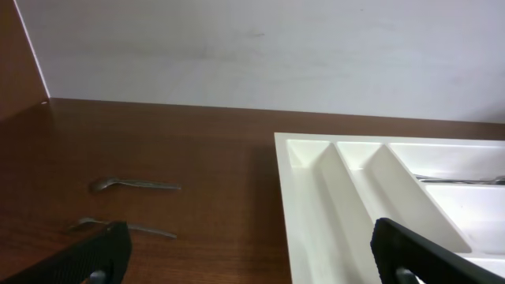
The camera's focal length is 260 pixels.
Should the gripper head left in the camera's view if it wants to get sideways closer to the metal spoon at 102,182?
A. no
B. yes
B
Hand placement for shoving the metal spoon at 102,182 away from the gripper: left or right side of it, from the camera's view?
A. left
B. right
B
